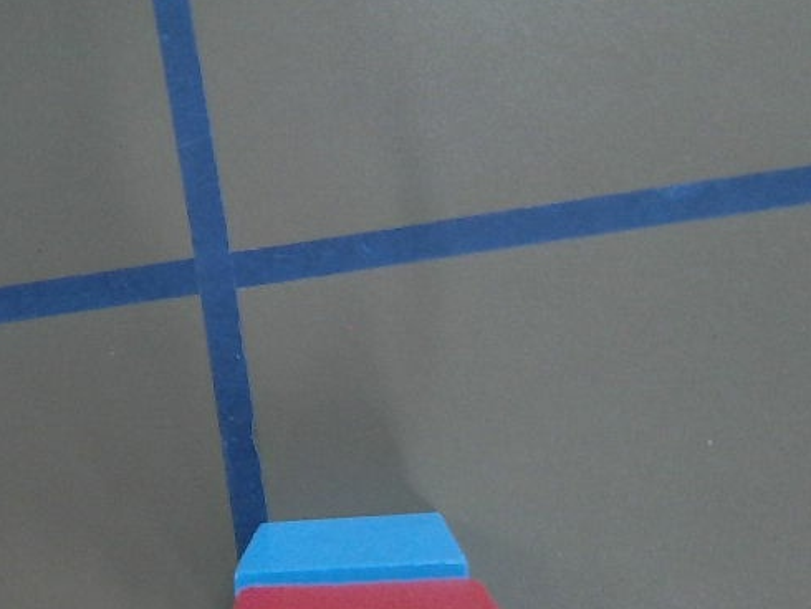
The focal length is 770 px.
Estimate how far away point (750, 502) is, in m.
0.209
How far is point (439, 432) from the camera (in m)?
0.212
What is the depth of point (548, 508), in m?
0.211
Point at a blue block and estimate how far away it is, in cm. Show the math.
Position in the image: (391, 546)
Endpoints: (241, 558), (458, 543)
Size in the image = sqrt((458 - 241)^2 + (558 - 543)^2) = 218 px
Actual size ≈ 5.1 cm
Distance from the camera = focal length * actual size / size in the image = 770 * 5.1 / 218 = 18.0 cm
